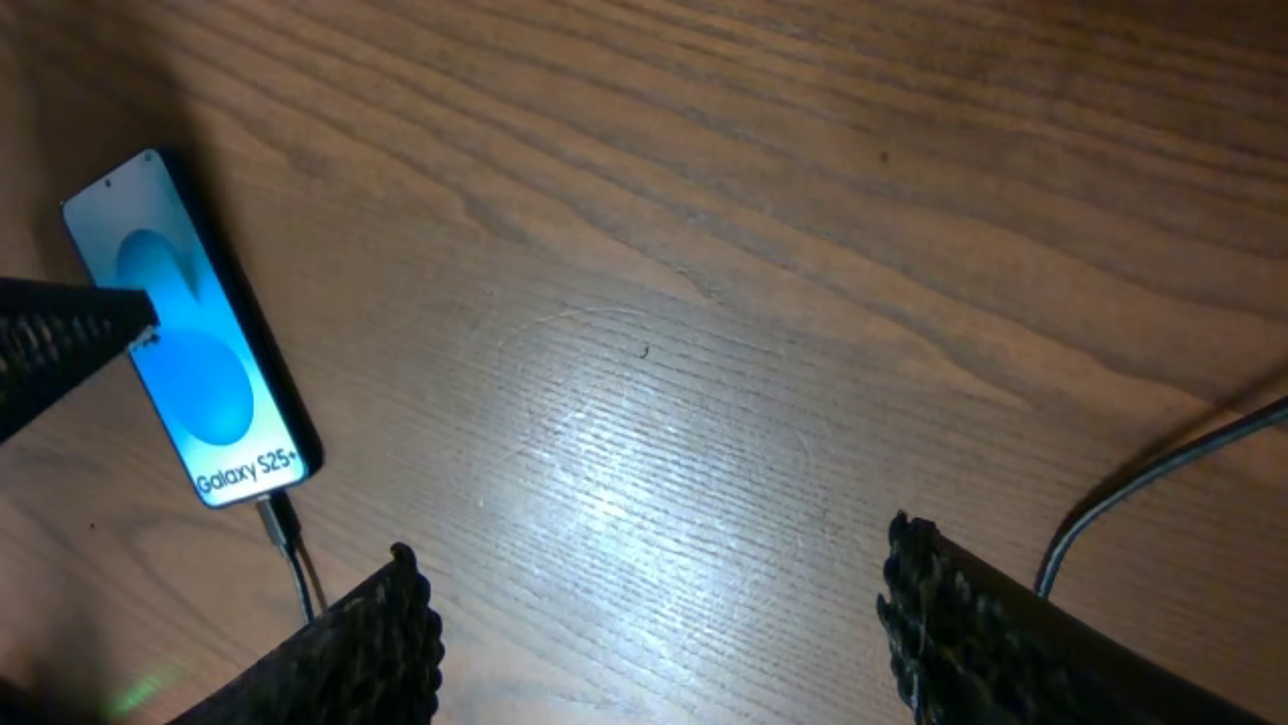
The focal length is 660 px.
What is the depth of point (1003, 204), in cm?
19.8
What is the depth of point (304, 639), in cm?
7.2
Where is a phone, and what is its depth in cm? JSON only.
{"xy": [212, 371], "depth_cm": 28.9}
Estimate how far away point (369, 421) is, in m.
0.28
